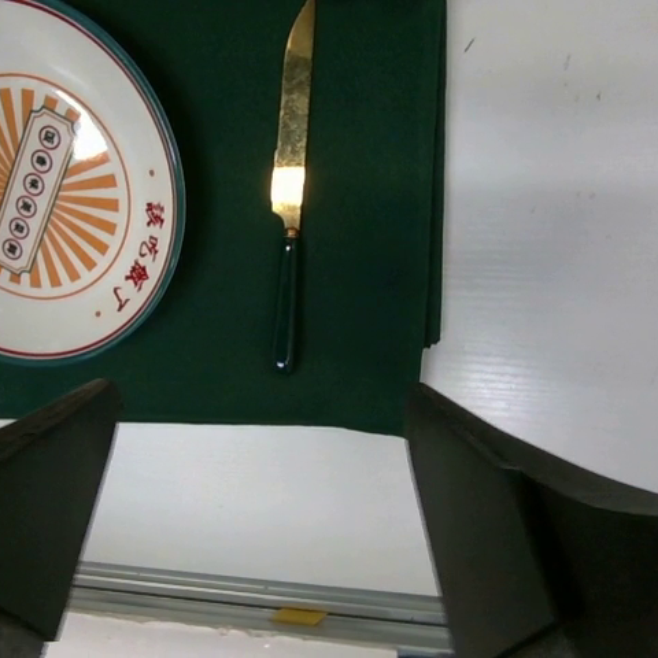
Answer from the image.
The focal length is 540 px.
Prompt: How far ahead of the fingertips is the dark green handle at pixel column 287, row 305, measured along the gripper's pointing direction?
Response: 0.124 m

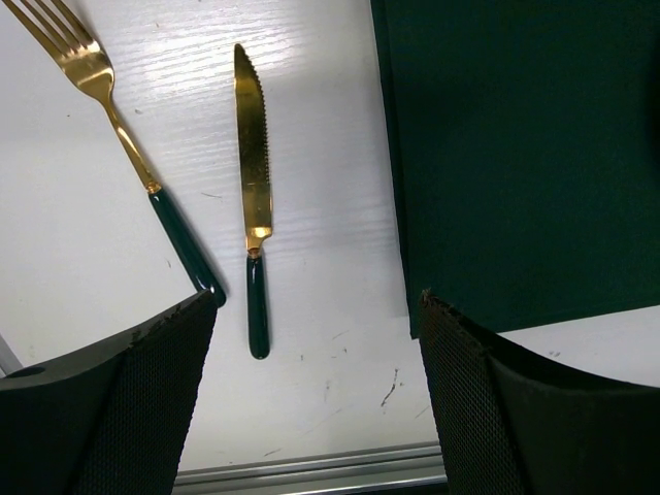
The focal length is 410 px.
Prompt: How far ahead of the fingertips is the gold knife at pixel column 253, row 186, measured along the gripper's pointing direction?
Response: 0.091 m

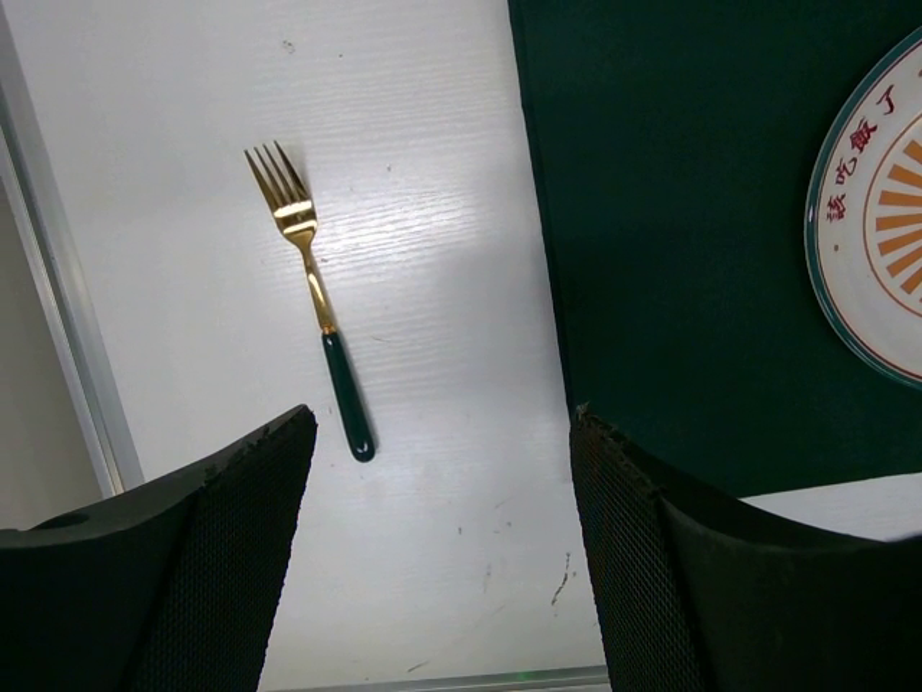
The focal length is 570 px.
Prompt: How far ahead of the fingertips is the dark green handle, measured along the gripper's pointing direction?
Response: 0.112 m

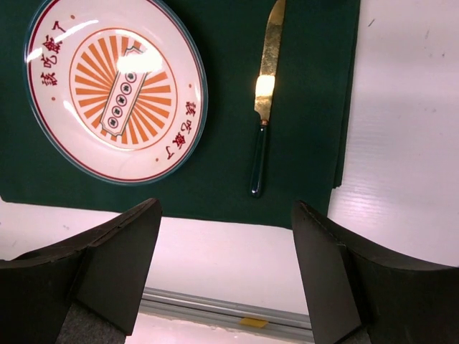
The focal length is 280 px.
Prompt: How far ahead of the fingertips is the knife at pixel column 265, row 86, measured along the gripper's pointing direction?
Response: 0.153 m

